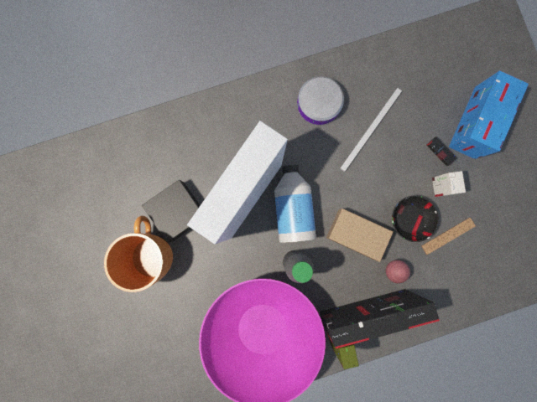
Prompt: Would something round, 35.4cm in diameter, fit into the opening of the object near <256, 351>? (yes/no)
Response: No

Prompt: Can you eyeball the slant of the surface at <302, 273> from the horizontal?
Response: 0 deg

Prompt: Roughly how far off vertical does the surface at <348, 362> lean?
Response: 90 deg

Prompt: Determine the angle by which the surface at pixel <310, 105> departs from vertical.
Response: 90 deg

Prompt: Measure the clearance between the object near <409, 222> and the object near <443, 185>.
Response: 2.1cm

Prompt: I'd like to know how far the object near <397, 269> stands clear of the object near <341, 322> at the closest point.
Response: 1.8cm

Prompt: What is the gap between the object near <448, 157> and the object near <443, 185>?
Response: 2.0cm

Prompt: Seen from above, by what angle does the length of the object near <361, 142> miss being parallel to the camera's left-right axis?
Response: 54 deg

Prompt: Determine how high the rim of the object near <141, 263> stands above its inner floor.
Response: 9.3cm

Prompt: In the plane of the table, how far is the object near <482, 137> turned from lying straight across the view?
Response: 65 deg

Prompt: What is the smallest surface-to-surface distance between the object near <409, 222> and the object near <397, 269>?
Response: 3.8cm

